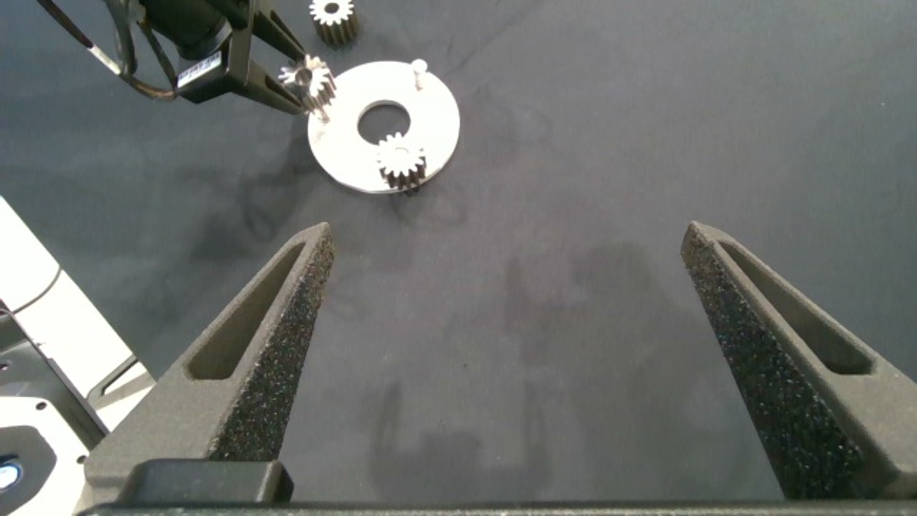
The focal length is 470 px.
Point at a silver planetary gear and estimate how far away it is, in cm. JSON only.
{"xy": [307, 78], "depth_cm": 39.3}
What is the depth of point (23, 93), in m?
0.448
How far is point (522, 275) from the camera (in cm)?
38.5
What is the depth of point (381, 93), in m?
0.433
